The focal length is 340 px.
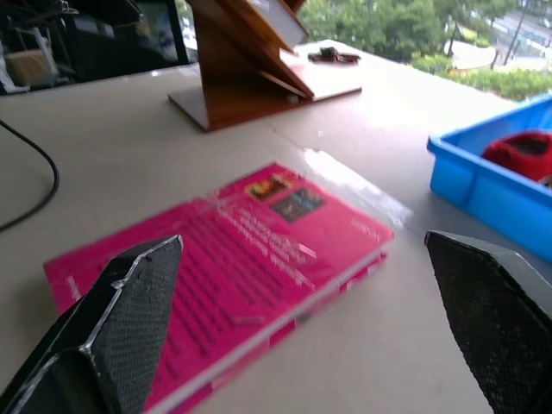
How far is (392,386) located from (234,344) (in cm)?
9.6

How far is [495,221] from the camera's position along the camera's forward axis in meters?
0.30

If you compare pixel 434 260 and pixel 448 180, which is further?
pixel 448 180

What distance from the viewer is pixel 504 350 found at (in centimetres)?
6.7

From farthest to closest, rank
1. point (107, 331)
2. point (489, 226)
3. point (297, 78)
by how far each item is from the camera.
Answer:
1. point (297, 78)
2. point (489, 226)
3. point (107, 331)

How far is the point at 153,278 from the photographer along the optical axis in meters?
0.08

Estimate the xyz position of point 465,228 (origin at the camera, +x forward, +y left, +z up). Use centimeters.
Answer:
(30.3, -17.4, -2.0)

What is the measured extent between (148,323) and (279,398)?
14.9 cm

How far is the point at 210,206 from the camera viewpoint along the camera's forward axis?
30.5cm

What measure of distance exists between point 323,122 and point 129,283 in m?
0.46

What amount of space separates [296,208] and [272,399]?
150 mm

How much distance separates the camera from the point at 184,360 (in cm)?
18.9

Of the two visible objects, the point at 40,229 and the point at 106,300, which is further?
the point at 40,229

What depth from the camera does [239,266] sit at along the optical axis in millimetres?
243

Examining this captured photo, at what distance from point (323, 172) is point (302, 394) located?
243 millimetres

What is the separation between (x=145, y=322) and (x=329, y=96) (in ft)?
1.80

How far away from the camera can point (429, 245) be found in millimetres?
100

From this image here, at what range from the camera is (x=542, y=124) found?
0.43 metres

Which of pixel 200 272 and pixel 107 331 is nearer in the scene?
pixel 107 331

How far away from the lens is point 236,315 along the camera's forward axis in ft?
0.69

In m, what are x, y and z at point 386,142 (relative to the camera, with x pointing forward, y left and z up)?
(0.436, -0.149, 0.083)

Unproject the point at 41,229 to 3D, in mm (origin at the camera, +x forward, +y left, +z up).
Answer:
(323, 220, -22)

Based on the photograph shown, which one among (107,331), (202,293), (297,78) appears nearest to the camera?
(107,331)
